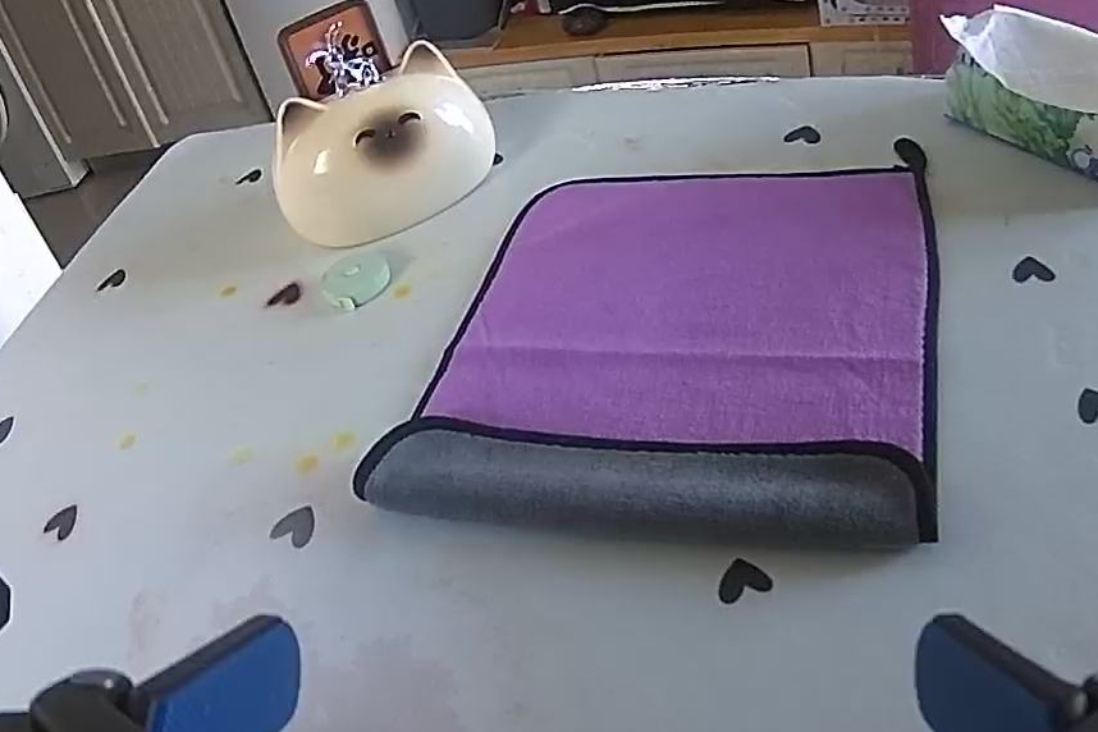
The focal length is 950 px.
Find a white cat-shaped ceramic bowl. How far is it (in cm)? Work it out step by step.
Position in the image: (371, 160)
Opposite edges: (276, 195), (480, 104)
Span in pixels = sqrt((480 - 276)**2 + (195 - 104)**2) = 223 px
Actual span ~ 17.2 cm
Distance from the camera = focal length * actual span / span in pixels = 950 * 17.2 / 223 = 73.3 cm
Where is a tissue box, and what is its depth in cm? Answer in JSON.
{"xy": [1089, 103], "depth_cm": 55.3}
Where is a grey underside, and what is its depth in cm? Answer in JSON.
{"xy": [847, 502], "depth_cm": 43.7}
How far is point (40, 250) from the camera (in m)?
1.300
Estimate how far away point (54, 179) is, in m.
2.740
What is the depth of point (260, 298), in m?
0.689
